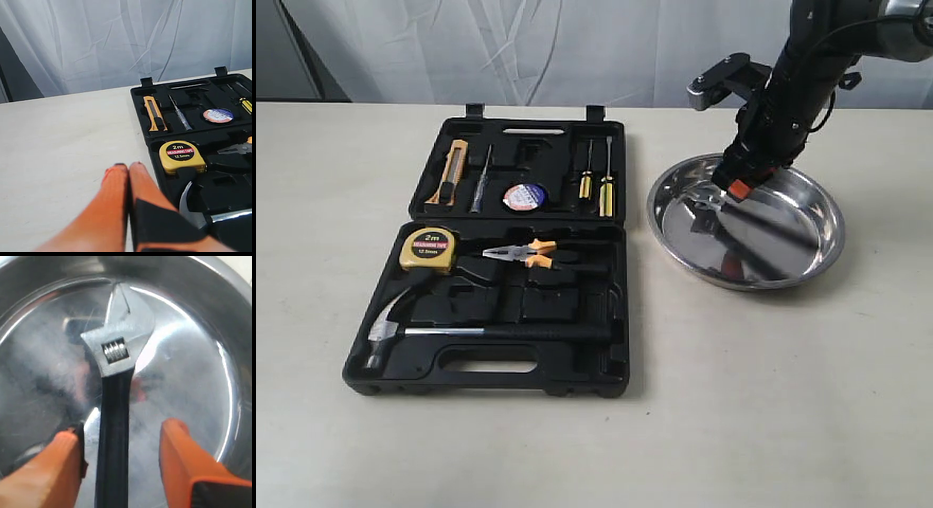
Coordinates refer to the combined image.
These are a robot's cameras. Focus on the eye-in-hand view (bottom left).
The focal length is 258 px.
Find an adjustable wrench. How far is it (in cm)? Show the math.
Location: (114, 356)
Endpoints: (97, 467), (125, 284)
Size in the image = sqrt((125 - 97)^2 + (467 - 284)^2) = 185 px
Physical size: about 13.1 cm
Depth = focal length * physical size / size in the image = 258 * 13.1 / 185 = 18.3 cm
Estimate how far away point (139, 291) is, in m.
0.17
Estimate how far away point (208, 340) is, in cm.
18.5
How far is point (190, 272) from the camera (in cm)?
15.0
